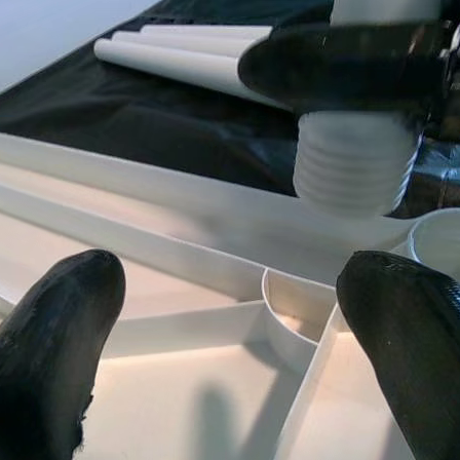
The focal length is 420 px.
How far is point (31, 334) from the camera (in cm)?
6.5
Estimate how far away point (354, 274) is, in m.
0.097
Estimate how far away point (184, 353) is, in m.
0.198
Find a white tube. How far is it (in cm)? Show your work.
Location: (201, 70)
Endpoints: (188, 83), (197, 53)
Size in pixels = √((197 − 188)² + (83 − 53)²) = 31 px
Physical size ≈ 3.0 cm
Depth = focal length × physical size ÷ size in pixels = 420 × 3.0 ÷ 31 = 40.6 cm
